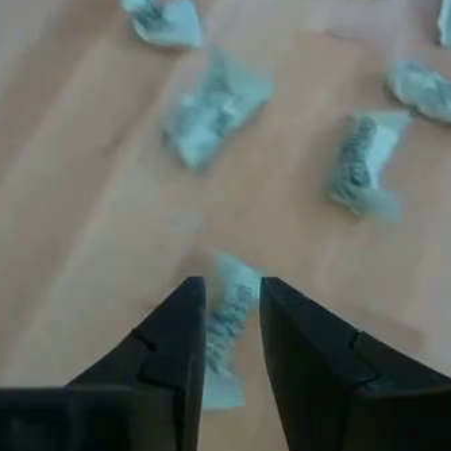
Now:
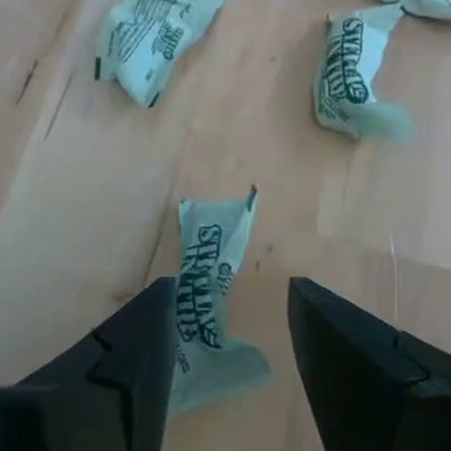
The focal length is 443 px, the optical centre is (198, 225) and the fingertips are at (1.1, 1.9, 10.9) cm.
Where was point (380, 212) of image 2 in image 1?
[368, 277]
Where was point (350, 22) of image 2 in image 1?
[366, 121]
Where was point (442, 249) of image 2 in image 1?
[418, 315]
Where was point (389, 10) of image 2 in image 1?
[401, 114]
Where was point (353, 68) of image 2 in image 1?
[361, 159]
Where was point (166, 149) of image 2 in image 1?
[204, 205]
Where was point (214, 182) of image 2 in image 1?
[237, 235]
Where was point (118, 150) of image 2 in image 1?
[170, 201]
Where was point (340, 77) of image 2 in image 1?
[351, 165]
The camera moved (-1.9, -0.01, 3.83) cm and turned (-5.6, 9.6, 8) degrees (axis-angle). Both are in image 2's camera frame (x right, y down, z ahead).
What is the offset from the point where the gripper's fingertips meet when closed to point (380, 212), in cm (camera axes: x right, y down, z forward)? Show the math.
Match in image 1: (368, 277)
Lens distortion: small
Corrected for the turn = (368, 277) rotated by (5.6, -9.6, -8) degrees = (289, 214)
Parallax in x = 289 - 380 = -91 px
Pixels from centre = 289 - 198 = 91 px
Depth = (focal length * move right - pixels from centre * move ahead) / parallax = (443 * (-1.9) - 91 * 3.83) / (-91) = (-841.7 - 348.53) / (-91) = -1190.23 / (-91) = 13.1 cm
Right of the camera = (x - centre x) * depth / focal length = (380 - 198) * 13.1 / 443 = 5.4 cm
Down from the camera = (y - centre y) * depth / focal length = (212 - 225) * 13.1 / 443 = -0.4 cm
Offset = (right, down, depth) - fingertips = (5.4, -0.4, 13.1) - (1.1, 1.9, 10.9) = (4.3, -2.3, 2.2) cm
Between the fingers? no
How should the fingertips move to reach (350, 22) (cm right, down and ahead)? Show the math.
Match in image 1: (366, 121)
Lens distortion: small
Corrected for the turn = (366, 121) rotated by (5.6, -9.6, -8) degrees = (271, 63)
Parallax in x = 271 - 350 = -79 px
Pixels from centre = 271 - 198 = 73 px
Depth = (focal length * move right - pixels from centre * move ahead) / parallax = (443 * (-1.9) - 73 * 3.83) / (-79) = (-841.7 - 279.59) / (-79) = -1121.29 / (-79) = 14.2 cm
Right of the camera = (x - centre x) * depth / focal length = (350 - 198) * 14.2 / 443 = 4.9 cm
Down from the camera = (y - centre y) * depth / focal length = (22 - 225) * 14.2 / 443 = -6.5 cm
Offset = (right, down, depth) - fingertips = (4.9, -6.5, 14.2) - (1.1, 1.9, 10.9) = (3.8, -8.4, 3.3) cm
Between the fingers? no
